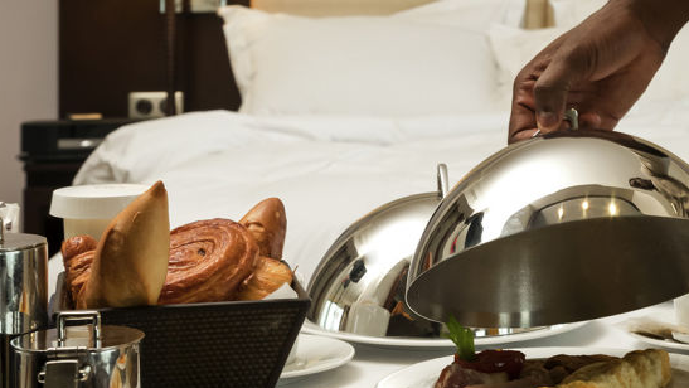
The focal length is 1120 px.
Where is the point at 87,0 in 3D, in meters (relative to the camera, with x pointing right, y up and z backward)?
(-0.99, 0.75, -4.45)

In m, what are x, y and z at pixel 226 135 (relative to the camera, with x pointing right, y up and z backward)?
(-0.32, 0.16, -3.08)

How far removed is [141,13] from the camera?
4436mm

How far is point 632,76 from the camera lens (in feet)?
3.60

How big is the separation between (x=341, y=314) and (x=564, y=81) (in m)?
0.40

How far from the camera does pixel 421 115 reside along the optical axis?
11.3 feet

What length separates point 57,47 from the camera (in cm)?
456

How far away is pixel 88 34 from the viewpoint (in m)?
4.45

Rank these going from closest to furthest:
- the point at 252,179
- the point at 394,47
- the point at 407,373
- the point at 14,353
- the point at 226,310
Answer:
the point at 14,353, the point at 226,310, the point at 407,373, the point at 252,179, the point at 394,47

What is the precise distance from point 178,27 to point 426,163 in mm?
2147

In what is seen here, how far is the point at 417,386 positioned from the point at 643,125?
210cm

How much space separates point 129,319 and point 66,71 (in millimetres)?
3817

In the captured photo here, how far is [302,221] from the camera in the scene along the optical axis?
84.7 inches

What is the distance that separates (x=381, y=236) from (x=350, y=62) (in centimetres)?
258

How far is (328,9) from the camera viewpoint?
4379 mm

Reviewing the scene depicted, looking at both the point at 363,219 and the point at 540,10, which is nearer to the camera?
the point at 363,219

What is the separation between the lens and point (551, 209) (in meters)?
0.74

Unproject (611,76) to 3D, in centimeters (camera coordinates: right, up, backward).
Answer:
(27, 12, -111)

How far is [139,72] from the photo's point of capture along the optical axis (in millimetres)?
4461

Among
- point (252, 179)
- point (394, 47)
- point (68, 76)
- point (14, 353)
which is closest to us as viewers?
point (14, 353)

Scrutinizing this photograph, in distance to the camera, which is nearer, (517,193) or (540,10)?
(517,193)

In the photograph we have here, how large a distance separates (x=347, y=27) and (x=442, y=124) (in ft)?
2.78
